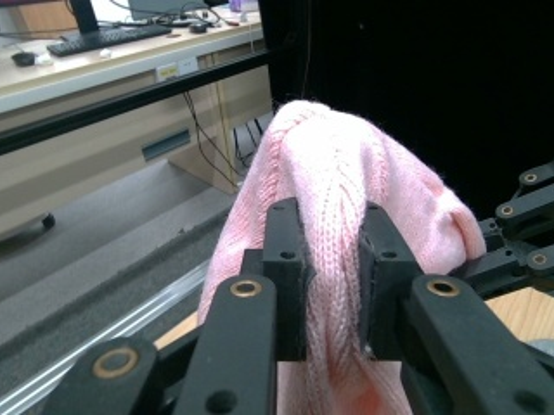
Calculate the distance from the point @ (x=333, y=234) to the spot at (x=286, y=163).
~39 mm

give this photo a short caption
robot gripper pinching a pink knit

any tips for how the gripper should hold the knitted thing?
gently, so the knit doesn't snag

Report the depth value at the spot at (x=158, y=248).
~1553 mm

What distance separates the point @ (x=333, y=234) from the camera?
~91 mm

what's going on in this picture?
a black robot gripper is holding up a piece of pink knitted fabric, with a desk and keyboard in the background.

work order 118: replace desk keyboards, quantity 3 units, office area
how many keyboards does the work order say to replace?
it says to replace 3 units.

